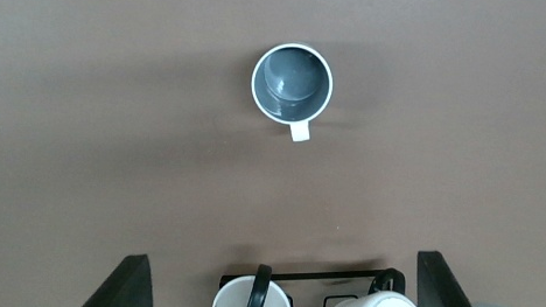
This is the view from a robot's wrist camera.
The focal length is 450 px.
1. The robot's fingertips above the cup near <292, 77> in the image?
no
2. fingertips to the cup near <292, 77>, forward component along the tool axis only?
39.9 cm
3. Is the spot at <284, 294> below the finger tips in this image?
yes
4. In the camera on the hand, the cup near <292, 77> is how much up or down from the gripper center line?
up 3.7 cm
